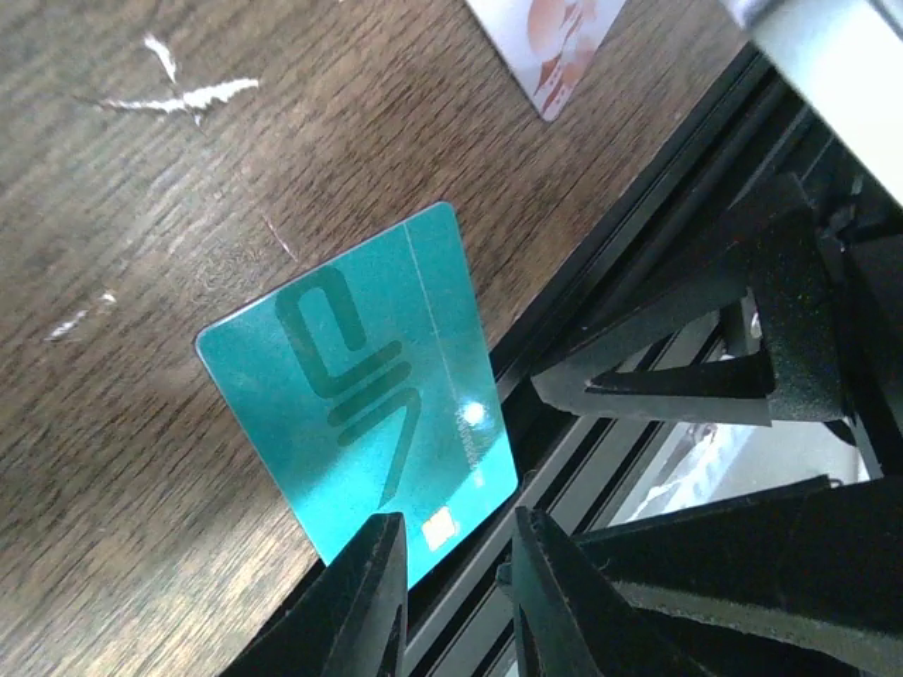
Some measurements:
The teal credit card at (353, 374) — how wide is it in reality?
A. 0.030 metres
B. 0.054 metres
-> B
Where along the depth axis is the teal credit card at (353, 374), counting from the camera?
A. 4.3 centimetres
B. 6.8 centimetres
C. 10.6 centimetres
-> C
